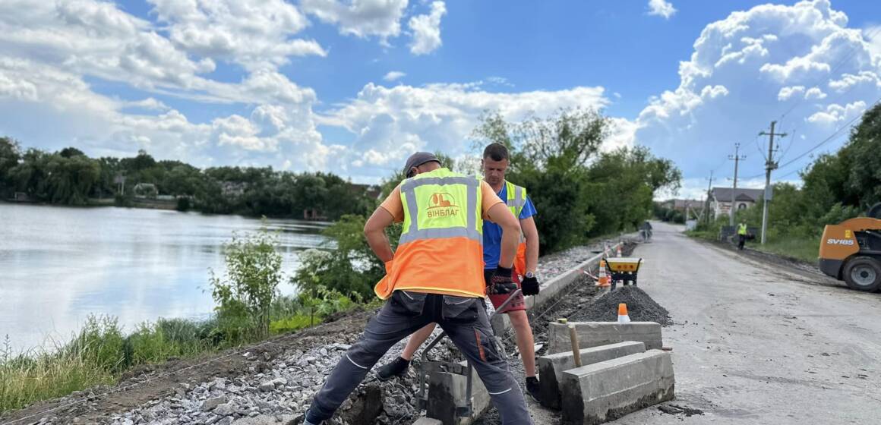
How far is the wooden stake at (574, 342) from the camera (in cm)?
448.4
